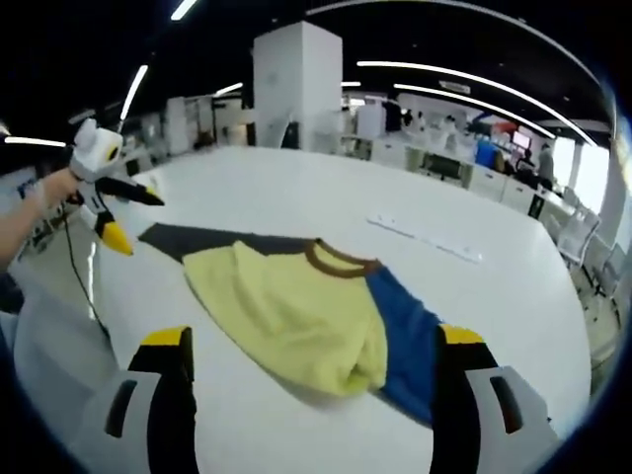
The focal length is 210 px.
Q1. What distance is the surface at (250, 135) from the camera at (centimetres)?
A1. 328.5 cm

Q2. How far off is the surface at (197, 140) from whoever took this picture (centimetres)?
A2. 508.6 cm

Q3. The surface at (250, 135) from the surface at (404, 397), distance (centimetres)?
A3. 388.3 cm

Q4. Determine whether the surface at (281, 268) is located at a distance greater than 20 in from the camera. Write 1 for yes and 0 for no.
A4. 0

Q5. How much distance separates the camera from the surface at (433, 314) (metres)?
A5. 0.255 m

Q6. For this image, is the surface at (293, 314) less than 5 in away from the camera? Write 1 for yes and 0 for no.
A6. 0

